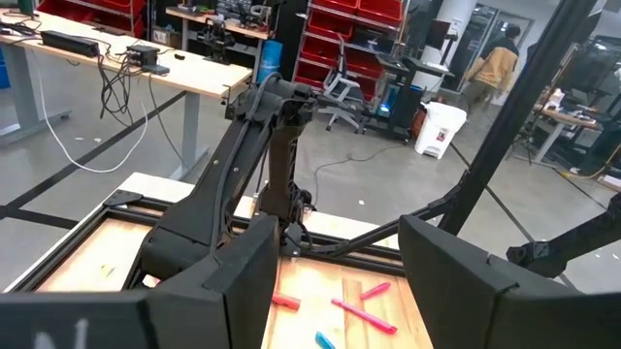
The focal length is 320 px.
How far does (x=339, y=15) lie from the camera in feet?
13.15

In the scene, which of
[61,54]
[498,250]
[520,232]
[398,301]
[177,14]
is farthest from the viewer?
[177,14]

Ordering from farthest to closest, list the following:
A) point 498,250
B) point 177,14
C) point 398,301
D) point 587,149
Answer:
point 587,149 > point 177,14 > point 498,250 > point 398,301

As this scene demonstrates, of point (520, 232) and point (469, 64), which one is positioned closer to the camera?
point (520, 232)

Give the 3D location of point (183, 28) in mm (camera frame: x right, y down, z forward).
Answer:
(-1497, -1724, 3607)

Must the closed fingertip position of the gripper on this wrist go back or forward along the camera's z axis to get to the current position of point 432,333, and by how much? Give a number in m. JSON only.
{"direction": "back", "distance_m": 0.025}

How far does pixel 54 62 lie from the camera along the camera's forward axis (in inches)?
140.24

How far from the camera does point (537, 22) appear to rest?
15.003ft

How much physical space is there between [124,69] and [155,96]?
186.4 centimetres

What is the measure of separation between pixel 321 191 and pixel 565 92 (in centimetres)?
438.9

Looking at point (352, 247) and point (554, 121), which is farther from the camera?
point (554, 121)

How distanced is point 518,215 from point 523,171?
61.66 inches

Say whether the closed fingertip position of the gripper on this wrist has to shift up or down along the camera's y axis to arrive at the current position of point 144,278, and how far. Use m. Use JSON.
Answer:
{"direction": "down", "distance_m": 0.081}

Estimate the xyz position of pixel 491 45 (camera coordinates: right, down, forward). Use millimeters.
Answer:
(2657, -1978, 4645)

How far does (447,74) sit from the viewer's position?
12.194ft

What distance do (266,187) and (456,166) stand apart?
3805mm

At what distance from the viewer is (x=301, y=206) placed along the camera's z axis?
733 millimetres

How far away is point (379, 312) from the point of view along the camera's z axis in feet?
2.11

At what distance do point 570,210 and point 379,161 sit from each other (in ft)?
7.58

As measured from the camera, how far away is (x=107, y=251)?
0.61m

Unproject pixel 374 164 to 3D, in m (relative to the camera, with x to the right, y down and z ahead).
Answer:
(0.643, -0.140, 3.334)

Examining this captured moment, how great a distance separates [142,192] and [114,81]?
1.36m

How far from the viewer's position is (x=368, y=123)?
13.747 ft

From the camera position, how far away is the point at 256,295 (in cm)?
7.8

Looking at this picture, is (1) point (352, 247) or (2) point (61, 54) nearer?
(1) point (352, 247)

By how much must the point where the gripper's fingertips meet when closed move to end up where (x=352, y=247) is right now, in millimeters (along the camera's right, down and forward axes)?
(79, 139, 599)

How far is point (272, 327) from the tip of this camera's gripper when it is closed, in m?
0.52
